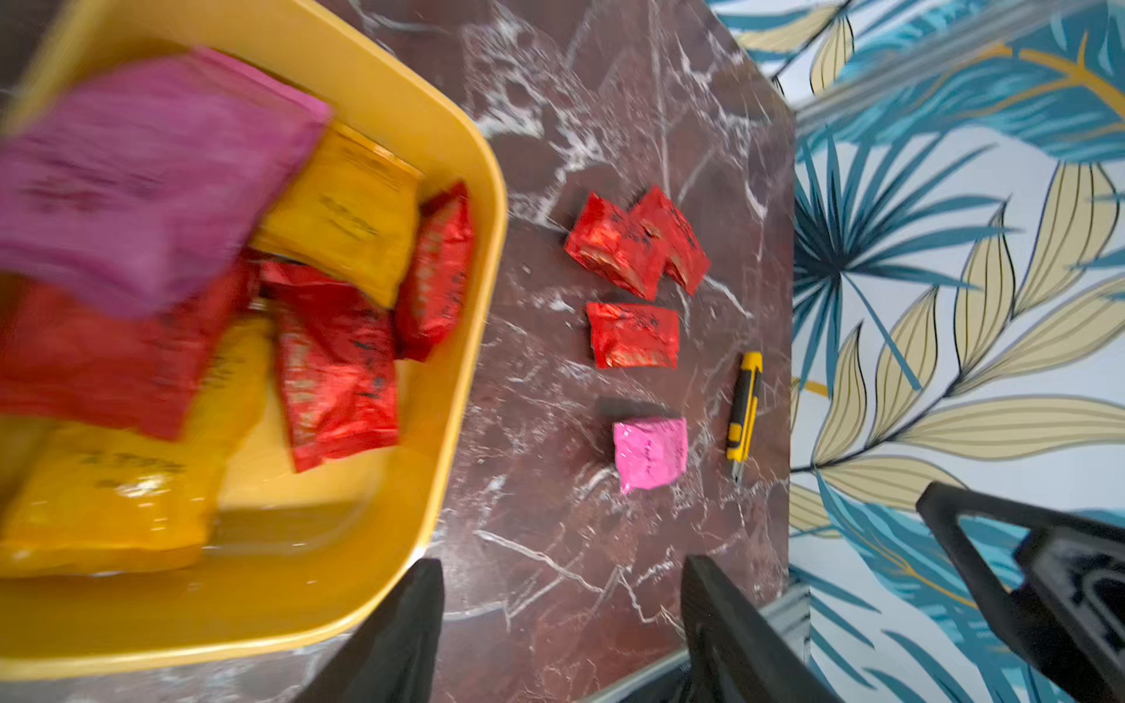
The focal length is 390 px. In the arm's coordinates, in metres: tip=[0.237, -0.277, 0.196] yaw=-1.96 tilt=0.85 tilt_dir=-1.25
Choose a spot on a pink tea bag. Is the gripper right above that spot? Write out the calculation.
Pink tea bag: at (650, 443)
Going straight down, the gripper lands at: (361, 456)
Gap right in the image ≈ 0.218 m
Gap up in the image ≈ -0.013 m (measured parallel to the ground, though from here the point appears above the landing spot)
Image right, in the arm's axes = (cos(yaw), sin(yaw)) = (cos(-1.96), sin(-1.96)) = (-0.379, -0.925)
Image up, in the arm's axes = (-sin(yaw), cos(yaw)) = (0.925, -0.379)
Move = gap right × image right + gap up × image up = 0.218 × (-0.379, -0.925) + (-0.013) × (0.925, -0.379) = (-0.095, -0.197) m
Goal = tip + move = (0.237, -0.277) + (-0.095, -0.197) = (0.142, -0.474) m
Length of the move = √((-0.095)² + (-0.197)²) = 0.219 m
Lined up (within 0.02 m)? 0.219 ≥ 0.02, so no
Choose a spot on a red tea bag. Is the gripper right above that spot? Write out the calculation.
Red tea bag: at (634, 333)
Going straight down, the gripper lands at: (361, 456)
Gap right in the image ≈ 0.214 m
Gap up in the image ≈ 0.076 m
Image right, in the arm's axes = (cos(yaw), sin(yaw)) = (cos(-1.96), sin(-1.96)) = (-0.379, -0.925)
Image up, in the arm's axes = (-sin(yaw), cos(yaw)) = (0.925, -0.379)
Move = gap right × image right + gap up × image up = 0.214 × (-0.379, -0.925) + 0.076 × (0.925, -0.379) = (-0.011, -0.227) m
Goal = tip + move = (0.237, -0.277) + (-0.011, -0.227) = (0.226, -0.504) m
Length of the move = √((-0.011)² + (-0.227)²) = 0.227 m
Lined up (within 0.02 m)? 0.227 ≥ 0.02, so no
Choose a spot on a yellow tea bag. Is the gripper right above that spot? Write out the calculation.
Yellow tea bag: at (341, 223)
Going straight down, the gripper lands at: (361, 456)
Gap right in the image ≈ -0.024 m
Gap up in the image ≈ 0.108 m
Image right, in the arm's axes = (cos(yaw), sin(yaw)) = (cos(-1.96), sin(-1.96)) = (-0.379, -0.925)
Image up, in the arm's axes = (-sin(yaw), cos(yaw)) = (0.925, -0.379)
Move = gap right × image right + gap up × image up = -0.024 × (-0.379, -0.925) + 0.108 × (0.925, -0.379) = (0.109, -0.019) m
Goal = tip + move = (0.237, -0.277) + (0.109, -0.019) = (0.346, -0.296) m
Length of the move = √(0.109² + (-0.019)²) = 0.111 m
Lined up (within 0.02 m)? 0.111 ≥ 0.02, so no
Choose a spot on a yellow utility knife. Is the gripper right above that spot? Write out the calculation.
Yellow utility knife: at (744, 411)
Going straight down, the gripper lands at: (361, 456)
Gap right in the image ≈ 0.423 m
Gap up in the image ≈ -0.004 m
Image right, in the arm's axes = (cos(yaw), sin(yaw)) = (cos(-1.96), sin(-1.96)) = (-0.379, -0.925)
Image up, in the arm's axes = (-sin(yaw), cos(yaw)) = (0.925, -0.379)
Move = gap right × image right + gap up × image up = 0.423 × (-0.379, -0.925) + (-0.004) × (0.925, -0.379) = (-0.164, -0.390) m
Goal = tip + move = (0.237, -0.277) + (-0.164, -0.390) = (0.073, -0.667) m
Length of the move = √((-0.164)² + (-0.390)²) = 0.423 m
Lined up (within 0.02 m)? 0.423 ≥ 0.02, so no
